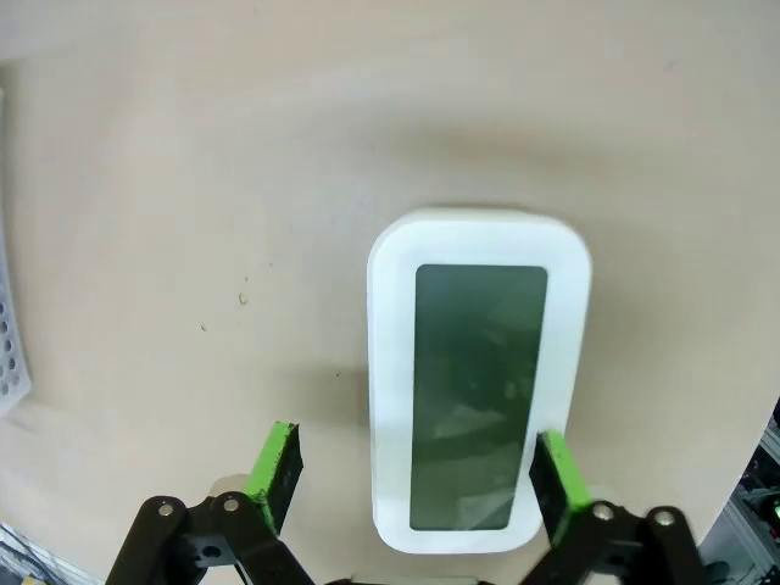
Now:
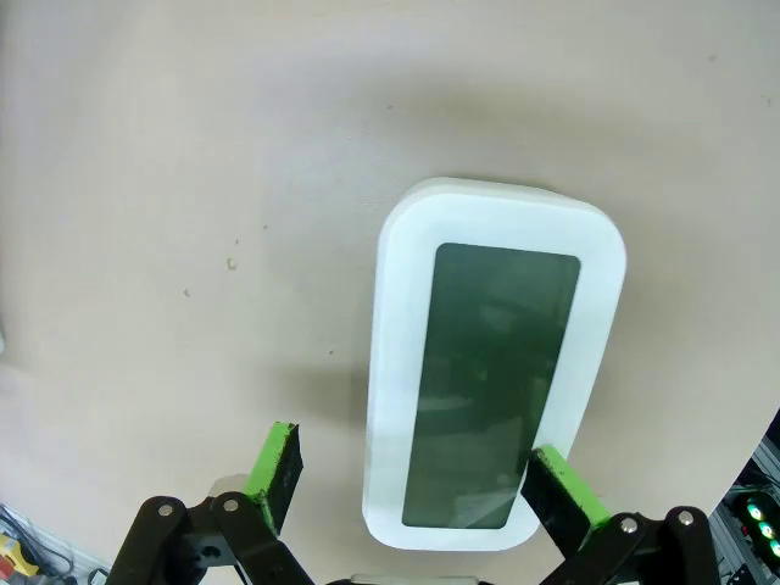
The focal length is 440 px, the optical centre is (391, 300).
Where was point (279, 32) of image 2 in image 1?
[272, 86]
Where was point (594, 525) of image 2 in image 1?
[572, 508]
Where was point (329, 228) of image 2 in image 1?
[328, 260]
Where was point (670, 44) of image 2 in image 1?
[627, 61]
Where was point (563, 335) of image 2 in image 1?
[540, 339]
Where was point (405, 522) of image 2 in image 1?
[413, 526]
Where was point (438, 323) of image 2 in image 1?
[424, 335]
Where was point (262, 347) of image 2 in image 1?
[274, 372]
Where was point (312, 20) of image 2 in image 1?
[300, 74]
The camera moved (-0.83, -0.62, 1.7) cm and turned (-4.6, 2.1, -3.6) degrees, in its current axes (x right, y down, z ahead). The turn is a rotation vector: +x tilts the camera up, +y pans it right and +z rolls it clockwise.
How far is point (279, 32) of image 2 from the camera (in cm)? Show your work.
Match in image 1: (272, 86)
Lens distortion: too large to triangulate
Depth by eye ~ 13.7 cm
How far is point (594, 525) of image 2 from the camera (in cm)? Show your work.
Match in image 1: (572, 508)
Lens distortion: too large to triangulate
Depth by eye ~ 9.2 cm
